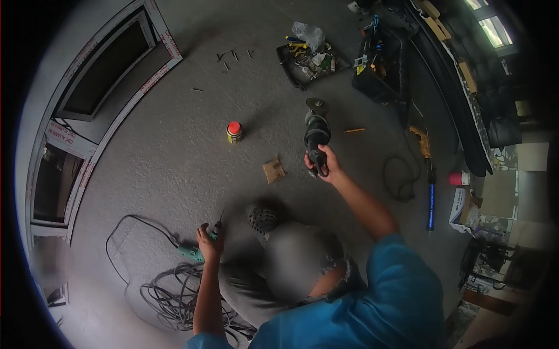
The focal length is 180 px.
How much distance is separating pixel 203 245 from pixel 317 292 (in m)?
0.399

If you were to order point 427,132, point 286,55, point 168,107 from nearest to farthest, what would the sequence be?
point 168,107 < point 286,55 < point 427,132

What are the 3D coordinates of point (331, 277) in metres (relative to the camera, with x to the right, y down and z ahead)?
(0.066, 0.154, 0.242)

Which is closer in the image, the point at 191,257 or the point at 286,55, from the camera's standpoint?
the point at 191,257

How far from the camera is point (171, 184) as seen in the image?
59.0 centimetres

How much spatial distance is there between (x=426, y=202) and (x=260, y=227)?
45.15 inches

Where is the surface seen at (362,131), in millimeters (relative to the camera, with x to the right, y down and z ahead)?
(370, -236, 823)

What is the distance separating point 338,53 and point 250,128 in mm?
678

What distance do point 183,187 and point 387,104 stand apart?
1139mm

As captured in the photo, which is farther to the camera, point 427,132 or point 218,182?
point 427,132

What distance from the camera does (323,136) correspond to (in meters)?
0.558

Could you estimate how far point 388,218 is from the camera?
378mm

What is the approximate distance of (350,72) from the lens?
0.814 metres

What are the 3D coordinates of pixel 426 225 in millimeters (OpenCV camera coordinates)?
(1055, 365, 1029)

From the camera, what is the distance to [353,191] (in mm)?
453

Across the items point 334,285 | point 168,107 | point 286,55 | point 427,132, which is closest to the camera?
point 334,285

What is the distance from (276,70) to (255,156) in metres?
0.411

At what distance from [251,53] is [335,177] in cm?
67.0

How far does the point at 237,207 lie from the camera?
0.667 m

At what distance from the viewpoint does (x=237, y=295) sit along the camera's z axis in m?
0.483

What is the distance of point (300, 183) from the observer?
29.30 inches

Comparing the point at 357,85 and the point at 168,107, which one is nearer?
the point at 168,107

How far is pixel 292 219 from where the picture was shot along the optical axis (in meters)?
0.735
